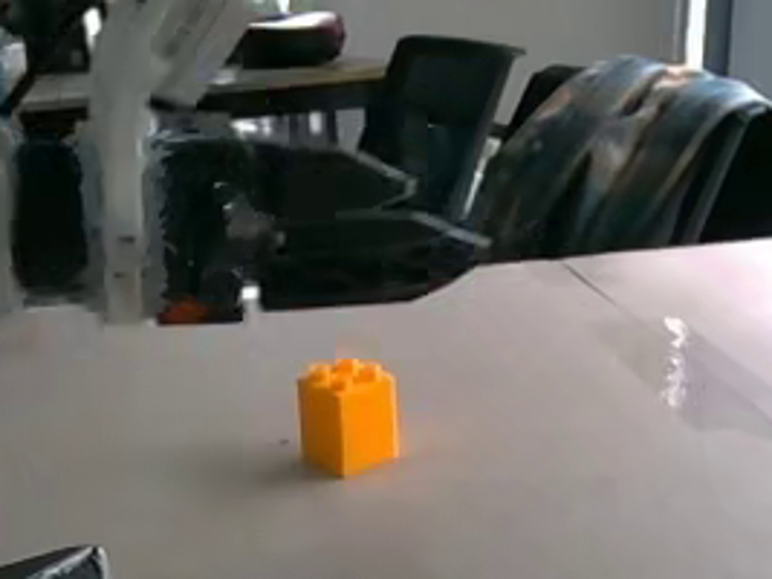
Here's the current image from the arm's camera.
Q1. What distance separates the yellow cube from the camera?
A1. Its depth is about 48cm.

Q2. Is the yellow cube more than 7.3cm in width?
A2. No.

